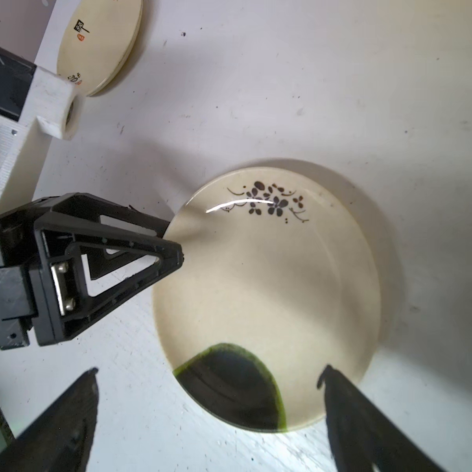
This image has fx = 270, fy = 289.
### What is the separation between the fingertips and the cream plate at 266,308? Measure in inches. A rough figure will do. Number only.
3

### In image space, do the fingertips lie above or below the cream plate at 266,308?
below

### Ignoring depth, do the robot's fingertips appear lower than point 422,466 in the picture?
no

